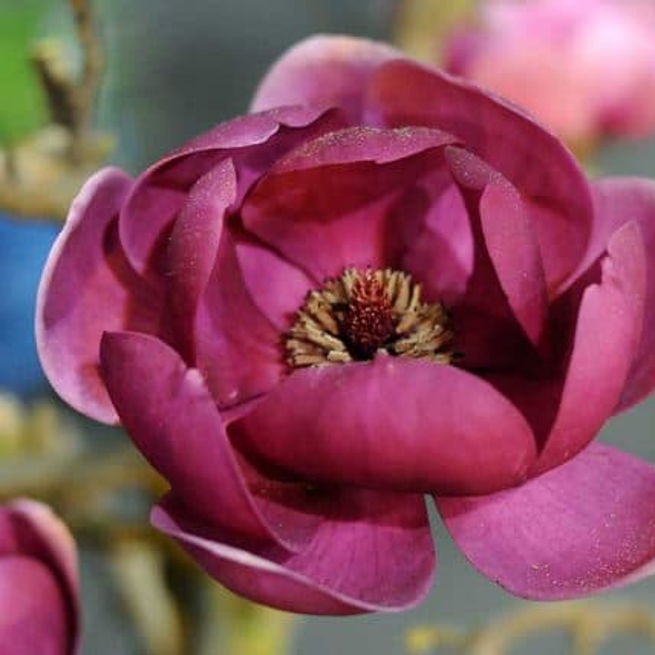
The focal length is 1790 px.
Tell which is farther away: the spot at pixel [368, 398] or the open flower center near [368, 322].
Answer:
The open flower center near [368, 322]
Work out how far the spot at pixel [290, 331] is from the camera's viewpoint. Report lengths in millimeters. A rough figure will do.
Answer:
340 mm
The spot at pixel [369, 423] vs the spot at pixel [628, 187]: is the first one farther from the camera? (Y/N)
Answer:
N
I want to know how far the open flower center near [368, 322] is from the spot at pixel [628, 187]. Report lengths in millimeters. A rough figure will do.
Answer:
53 mm
